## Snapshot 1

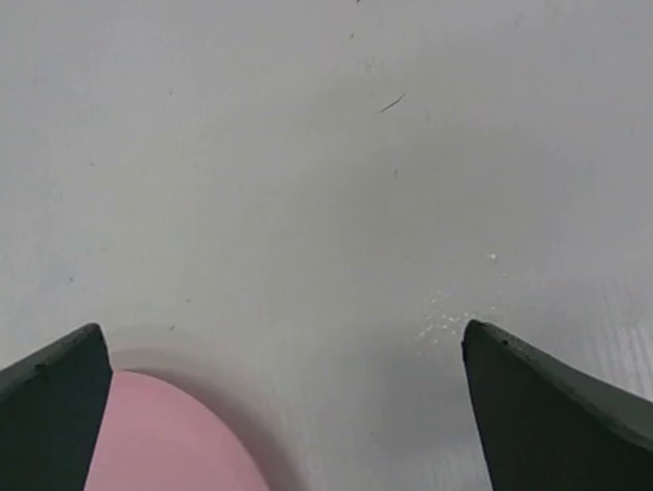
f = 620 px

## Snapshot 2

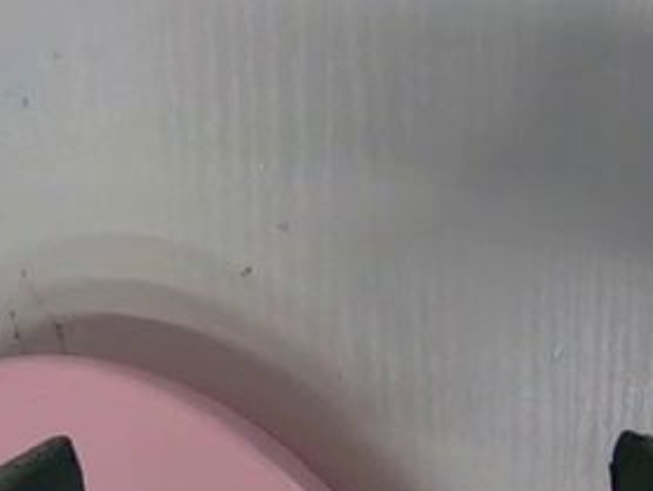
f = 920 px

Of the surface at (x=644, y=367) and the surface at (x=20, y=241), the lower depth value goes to the surface at (x=644, y=367).
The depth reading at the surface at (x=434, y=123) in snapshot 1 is 29 cm.
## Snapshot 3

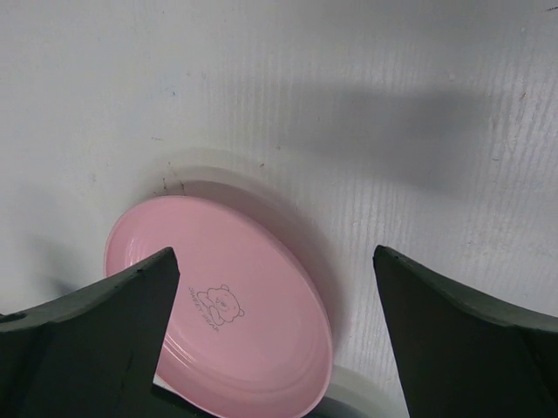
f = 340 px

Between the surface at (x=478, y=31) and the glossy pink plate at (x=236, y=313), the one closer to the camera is the surface at (x=478, y=31).
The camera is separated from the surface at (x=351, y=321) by 23 cm.
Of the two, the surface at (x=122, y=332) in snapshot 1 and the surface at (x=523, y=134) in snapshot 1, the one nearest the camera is the surface at (x=523, y=134) in snapshot 1.
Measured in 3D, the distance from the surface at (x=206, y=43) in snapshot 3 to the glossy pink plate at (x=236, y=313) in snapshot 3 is 19 cm.
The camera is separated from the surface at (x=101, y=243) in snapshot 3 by 31 cm.
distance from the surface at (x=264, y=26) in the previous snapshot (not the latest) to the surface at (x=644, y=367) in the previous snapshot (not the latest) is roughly 11 cm
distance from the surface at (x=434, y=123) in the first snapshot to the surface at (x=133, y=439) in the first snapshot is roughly 22 cm
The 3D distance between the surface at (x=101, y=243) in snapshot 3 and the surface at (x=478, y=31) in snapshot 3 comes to 32 cm.
